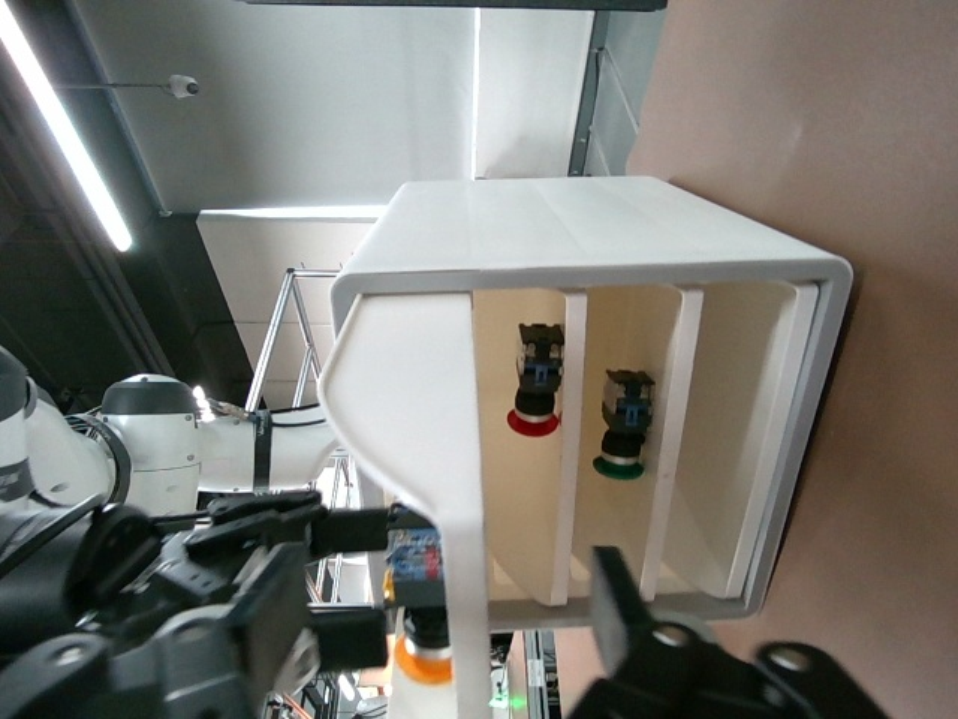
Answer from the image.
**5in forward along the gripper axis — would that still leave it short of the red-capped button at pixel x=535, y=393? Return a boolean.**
True

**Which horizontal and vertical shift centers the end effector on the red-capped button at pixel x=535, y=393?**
1.8in right; 0.8in up.

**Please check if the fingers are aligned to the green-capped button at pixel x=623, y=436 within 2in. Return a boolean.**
False

